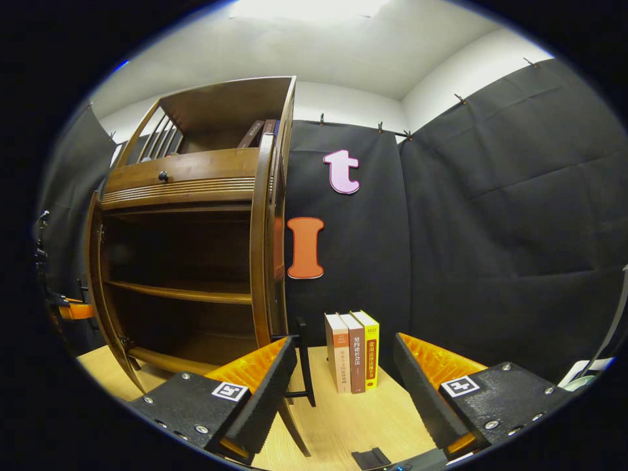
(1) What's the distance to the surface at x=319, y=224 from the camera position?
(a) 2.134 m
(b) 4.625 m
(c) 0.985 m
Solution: c
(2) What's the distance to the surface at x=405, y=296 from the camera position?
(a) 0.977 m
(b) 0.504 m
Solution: a
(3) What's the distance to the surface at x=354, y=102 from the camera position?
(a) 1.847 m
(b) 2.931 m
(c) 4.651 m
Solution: a
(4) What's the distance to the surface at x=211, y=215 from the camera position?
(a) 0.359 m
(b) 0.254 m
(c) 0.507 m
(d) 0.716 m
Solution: c
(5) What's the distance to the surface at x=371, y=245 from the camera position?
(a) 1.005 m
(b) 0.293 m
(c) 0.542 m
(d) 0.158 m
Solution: a
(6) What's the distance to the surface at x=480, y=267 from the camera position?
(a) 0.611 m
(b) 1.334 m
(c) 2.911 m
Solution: a
